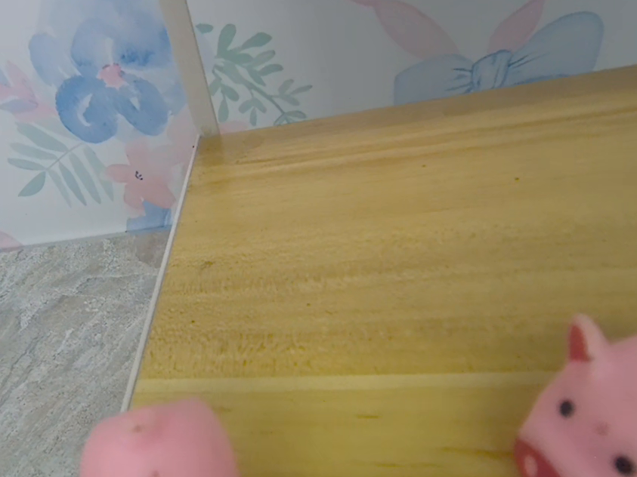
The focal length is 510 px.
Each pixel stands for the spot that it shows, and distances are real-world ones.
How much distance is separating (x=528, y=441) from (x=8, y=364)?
383 mm

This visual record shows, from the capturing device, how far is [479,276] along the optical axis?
0.163 metres

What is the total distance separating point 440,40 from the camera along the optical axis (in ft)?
1.446

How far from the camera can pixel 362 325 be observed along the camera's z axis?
0.497 ft

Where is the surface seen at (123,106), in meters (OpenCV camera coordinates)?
(-0.177, -0.113, 0.437)

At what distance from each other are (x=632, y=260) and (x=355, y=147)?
0.322 feet

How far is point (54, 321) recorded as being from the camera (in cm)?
39.2

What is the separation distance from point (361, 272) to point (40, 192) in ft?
1.415

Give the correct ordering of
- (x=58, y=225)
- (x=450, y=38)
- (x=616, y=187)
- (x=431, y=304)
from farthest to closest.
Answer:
1. (x=58, y=225)
2. (x=450, y=38)
3. (x=616, y=187)
4. (x=431, y=304)

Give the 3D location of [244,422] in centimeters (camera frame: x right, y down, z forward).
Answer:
(-2.0, 4.4, 12.9)

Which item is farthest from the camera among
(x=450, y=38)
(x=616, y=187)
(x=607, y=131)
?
(x=450, y=38)

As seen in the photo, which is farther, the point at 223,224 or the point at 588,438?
the point at 223,224

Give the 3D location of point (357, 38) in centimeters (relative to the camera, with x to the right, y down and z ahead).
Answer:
(2.4, -14.7, 43.1)

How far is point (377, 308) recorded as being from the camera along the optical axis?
0.511 ft

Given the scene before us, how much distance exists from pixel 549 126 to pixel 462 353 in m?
0.108

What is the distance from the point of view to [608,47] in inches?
18.07

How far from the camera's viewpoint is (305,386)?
0.449 ft

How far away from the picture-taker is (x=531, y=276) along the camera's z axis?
0.162 metres

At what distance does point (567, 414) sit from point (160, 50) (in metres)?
0.398

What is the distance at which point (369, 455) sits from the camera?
12.3cm

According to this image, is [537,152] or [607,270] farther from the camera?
[537,152]

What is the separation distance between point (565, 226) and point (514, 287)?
0.098ft
